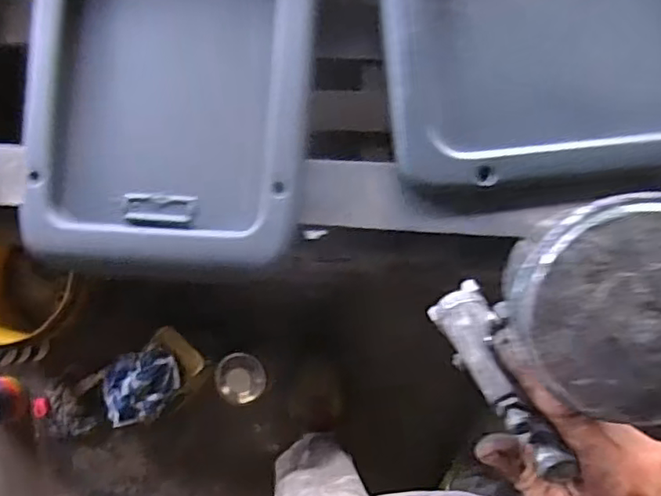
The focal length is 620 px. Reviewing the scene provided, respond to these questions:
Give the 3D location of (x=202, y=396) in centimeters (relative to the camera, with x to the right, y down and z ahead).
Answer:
(-26.7, 30.6, 122.1)

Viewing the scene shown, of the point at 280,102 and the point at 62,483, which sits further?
the point at 62,483

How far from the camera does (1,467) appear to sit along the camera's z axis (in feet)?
3.913

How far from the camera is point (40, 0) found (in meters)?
0.639

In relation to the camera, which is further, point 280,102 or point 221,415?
point 221,415

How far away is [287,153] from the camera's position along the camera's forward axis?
612 mm

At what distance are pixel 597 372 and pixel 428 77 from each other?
1.504 ft

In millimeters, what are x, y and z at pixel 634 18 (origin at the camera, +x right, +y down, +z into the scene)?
(285, -215, 655)

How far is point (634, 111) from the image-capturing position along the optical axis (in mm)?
632

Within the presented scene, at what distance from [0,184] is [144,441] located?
770 mm

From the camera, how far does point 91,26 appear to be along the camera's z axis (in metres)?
0.650

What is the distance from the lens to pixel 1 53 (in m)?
0.685

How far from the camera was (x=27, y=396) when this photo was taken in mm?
1233

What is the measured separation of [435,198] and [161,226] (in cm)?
27.8

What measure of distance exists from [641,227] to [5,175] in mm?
619

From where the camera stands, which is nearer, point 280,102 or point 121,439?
point 280,102

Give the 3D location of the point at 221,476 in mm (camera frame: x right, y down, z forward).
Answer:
(-228, 473, 1211)

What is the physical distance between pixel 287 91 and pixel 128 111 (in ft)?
0.569

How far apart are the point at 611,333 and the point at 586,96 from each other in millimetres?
477

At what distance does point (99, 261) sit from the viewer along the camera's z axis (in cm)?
63.4

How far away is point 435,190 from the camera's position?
630 mm
